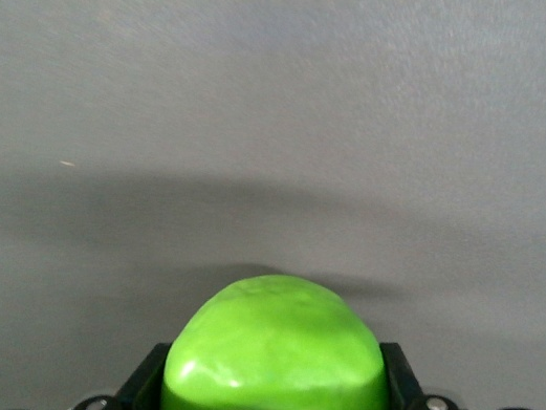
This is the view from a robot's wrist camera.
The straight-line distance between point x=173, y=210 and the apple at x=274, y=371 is 0.093 meters.
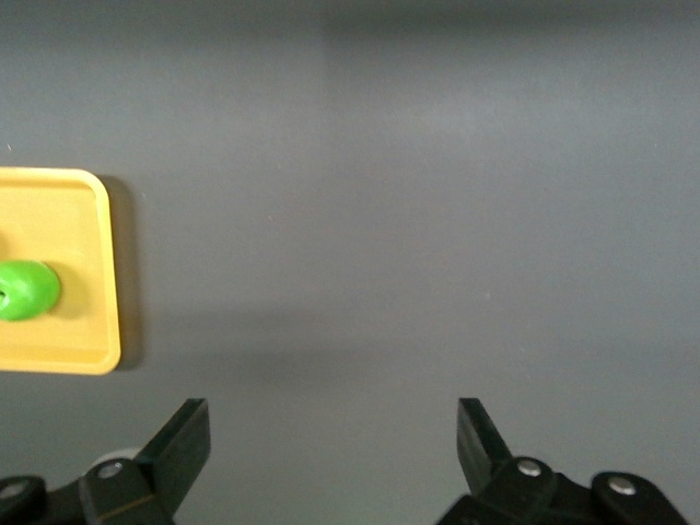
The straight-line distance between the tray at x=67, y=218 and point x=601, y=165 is 0.674 meters.
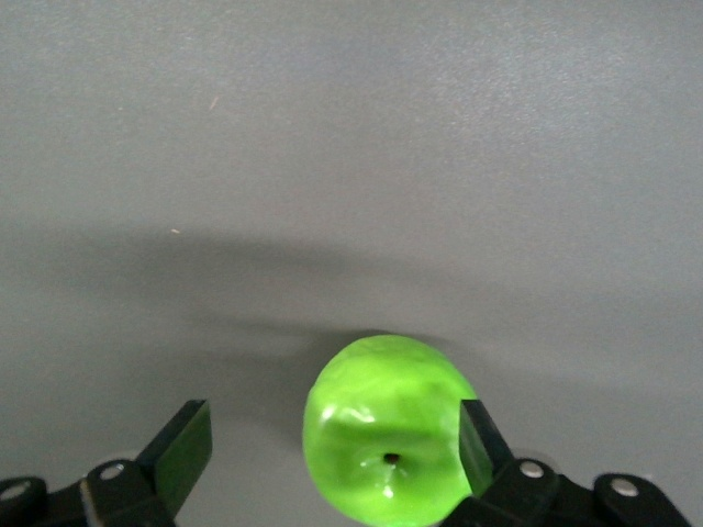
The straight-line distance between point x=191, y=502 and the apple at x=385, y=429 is 0.151 meters.
